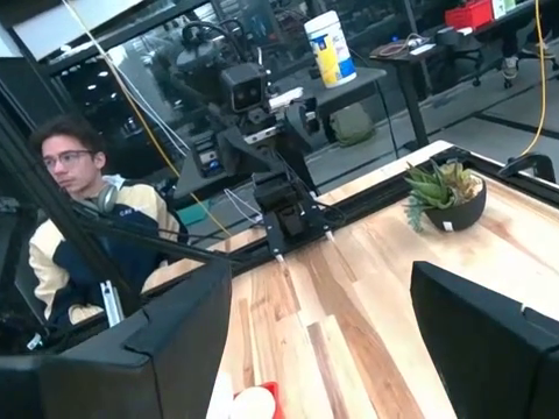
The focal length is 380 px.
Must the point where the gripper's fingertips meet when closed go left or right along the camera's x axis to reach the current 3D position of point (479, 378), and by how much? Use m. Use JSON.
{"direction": "right", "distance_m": 0.027}

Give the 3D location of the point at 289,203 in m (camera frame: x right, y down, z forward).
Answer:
(0.019, -0.012, 0.724)

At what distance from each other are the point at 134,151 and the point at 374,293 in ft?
12.093

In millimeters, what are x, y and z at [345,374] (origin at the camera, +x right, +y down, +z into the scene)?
(80, 200, 455)

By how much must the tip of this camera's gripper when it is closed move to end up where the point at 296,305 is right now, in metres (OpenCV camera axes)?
(0.014, 0.135, 0.497)

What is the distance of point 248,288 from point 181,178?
79.3 cm

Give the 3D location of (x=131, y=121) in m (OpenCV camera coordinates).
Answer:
(-1.444, -0.856, 3.706)

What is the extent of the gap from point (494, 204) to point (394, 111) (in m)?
3.107

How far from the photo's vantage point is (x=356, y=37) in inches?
130.64

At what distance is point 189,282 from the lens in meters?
0.090

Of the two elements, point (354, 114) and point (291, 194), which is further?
point (354, 114)

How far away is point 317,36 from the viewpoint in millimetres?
1189

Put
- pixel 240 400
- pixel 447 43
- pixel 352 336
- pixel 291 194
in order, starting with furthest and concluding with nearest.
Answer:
pixel 447 43 → pixel 291 194 → pixel 352 336 → pixel 240 400

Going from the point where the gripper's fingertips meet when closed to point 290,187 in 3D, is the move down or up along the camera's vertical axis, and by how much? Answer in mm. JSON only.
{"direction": "up", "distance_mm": 59}

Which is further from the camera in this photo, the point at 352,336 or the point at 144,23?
the point at 144,23

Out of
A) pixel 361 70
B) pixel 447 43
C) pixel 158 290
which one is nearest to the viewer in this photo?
pixel 158 290

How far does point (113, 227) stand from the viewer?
0.721m

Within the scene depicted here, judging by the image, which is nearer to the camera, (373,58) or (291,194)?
(291,194)

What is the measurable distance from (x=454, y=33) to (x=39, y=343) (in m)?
2.529

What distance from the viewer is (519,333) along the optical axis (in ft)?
0.209

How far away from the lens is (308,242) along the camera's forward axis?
75.2cm

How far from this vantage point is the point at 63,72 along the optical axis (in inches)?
139.32

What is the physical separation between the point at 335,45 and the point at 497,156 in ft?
6.012

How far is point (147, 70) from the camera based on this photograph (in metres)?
3.526

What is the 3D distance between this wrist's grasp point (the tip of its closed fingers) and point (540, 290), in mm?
450

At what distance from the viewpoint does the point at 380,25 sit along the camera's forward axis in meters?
3.265

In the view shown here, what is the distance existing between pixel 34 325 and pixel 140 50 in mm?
3254
